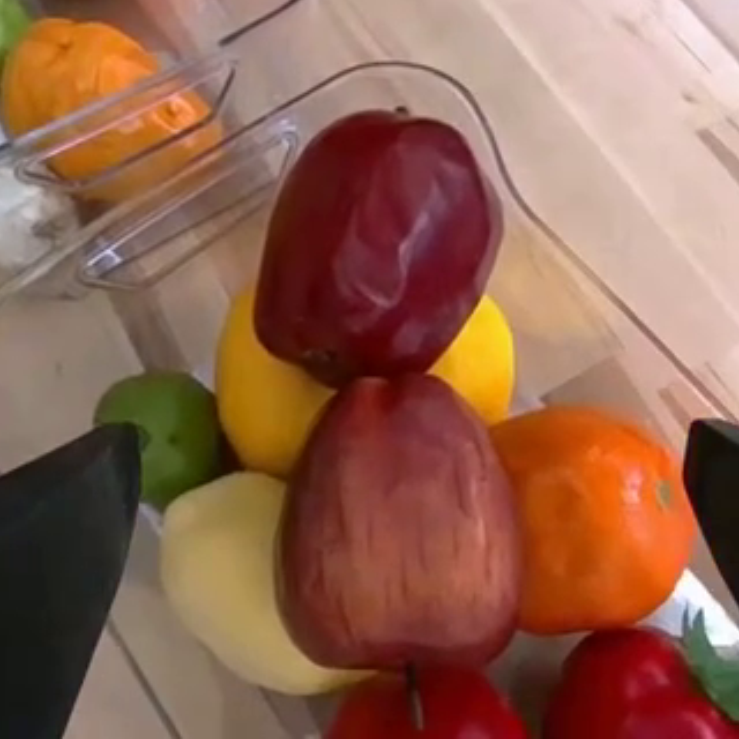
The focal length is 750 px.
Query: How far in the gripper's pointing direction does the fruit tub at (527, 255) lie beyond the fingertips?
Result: 21.8 centimetres.
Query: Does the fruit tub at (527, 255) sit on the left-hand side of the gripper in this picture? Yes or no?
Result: No.
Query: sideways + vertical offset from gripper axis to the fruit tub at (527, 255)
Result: Right by 6.3 centimetres, down by 2.9 centimetres.
